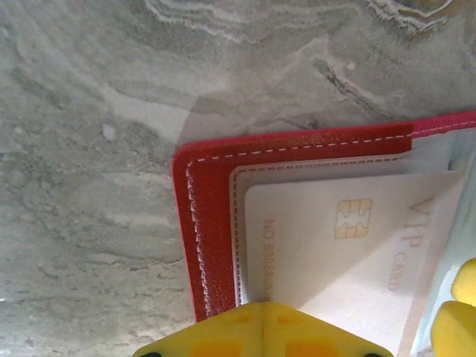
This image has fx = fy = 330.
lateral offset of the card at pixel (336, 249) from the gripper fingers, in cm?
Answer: Relative to the jaws, the side-to-side position of the card at pixel (336, 249) is 2.1 centimetres to the right.
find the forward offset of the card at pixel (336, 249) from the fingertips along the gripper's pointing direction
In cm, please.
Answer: The axial distance from the jaws to the card at pixel (336, 249) is 0.7 centimetres.
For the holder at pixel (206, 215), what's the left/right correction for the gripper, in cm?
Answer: The side-to-side move that centers the gripper on the holder at pixel (206, 215) is 1.4 centimetres to the left.
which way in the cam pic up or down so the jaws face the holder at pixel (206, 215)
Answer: For the jaws to point directly at the holder at pixel (206, 215), the camera frame direction is up.
